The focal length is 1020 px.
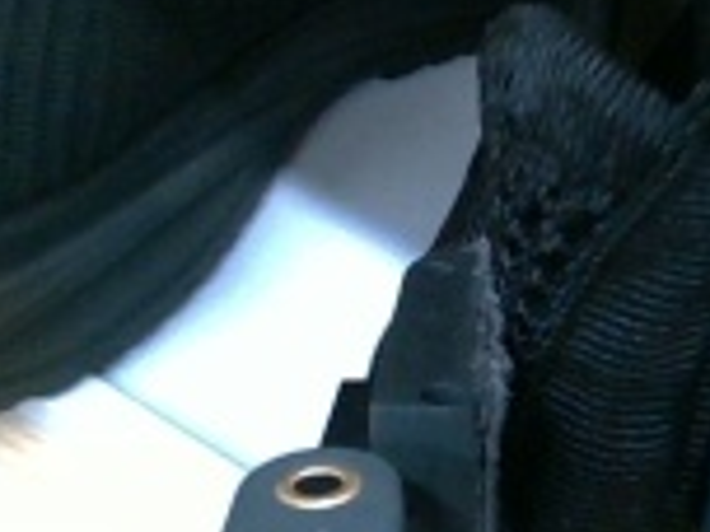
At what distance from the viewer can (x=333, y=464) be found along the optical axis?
7.5cm

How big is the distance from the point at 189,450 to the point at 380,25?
92mm

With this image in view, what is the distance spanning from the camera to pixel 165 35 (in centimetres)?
16.9

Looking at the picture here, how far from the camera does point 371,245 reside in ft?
0.709

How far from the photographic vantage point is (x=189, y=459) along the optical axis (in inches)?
7.39

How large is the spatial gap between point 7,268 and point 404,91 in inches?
4.30

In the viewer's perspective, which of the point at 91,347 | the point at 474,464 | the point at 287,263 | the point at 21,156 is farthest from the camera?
the point at 287,263

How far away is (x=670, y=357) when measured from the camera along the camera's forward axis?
8.5 centimetres

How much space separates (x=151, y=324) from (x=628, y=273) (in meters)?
0.125

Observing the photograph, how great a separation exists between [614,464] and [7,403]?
4.92 inches

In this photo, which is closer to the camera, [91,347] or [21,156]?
[21,156]

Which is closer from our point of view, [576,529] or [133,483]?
[576,529]

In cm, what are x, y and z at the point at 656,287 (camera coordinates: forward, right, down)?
(8.5, 2.6, 0.2)

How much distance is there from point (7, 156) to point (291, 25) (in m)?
0.058

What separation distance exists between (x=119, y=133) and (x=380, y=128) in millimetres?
79

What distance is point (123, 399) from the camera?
0.636 ft

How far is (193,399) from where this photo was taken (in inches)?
7.62

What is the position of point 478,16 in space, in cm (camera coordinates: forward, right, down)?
(22.5, 2.8, -5.5)

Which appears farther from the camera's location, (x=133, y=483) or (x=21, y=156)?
(x=133, y=483)

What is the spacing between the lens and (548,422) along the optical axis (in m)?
0.088

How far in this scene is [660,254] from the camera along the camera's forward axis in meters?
0.085

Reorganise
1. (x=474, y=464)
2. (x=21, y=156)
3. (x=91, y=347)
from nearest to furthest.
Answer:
1. (x=474, y=464)
2. (x=21, y=156)
3. (x=91, y=347)

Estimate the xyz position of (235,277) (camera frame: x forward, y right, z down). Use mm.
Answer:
(210, -23, 2)
